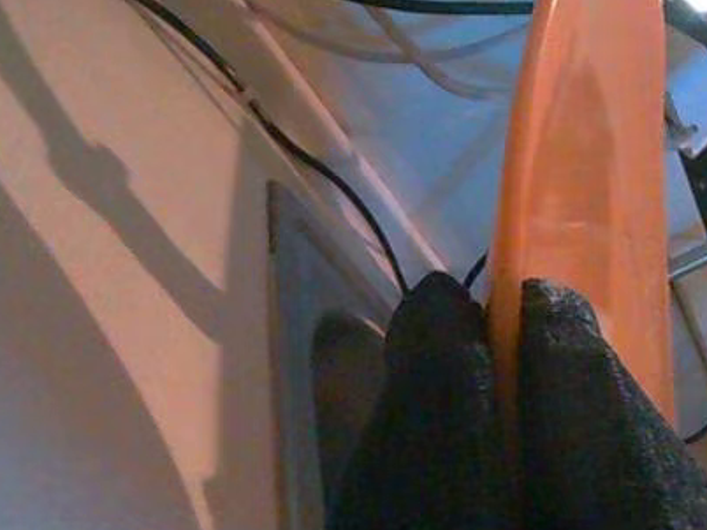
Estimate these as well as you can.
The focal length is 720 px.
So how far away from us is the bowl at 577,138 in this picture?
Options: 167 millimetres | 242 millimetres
167 millimetres

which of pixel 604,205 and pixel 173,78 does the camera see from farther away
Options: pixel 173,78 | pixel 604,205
pixel 173,78

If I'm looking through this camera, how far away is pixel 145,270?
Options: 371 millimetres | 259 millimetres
259 millimetres

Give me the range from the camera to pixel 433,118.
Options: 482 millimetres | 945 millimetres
482 millimetres

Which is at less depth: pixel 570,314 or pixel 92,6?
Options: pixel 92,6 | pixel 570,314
pixel 570,314

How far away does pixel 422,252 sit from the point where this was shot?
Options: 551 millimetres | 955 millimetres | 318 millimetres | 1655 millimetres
551 millimetres

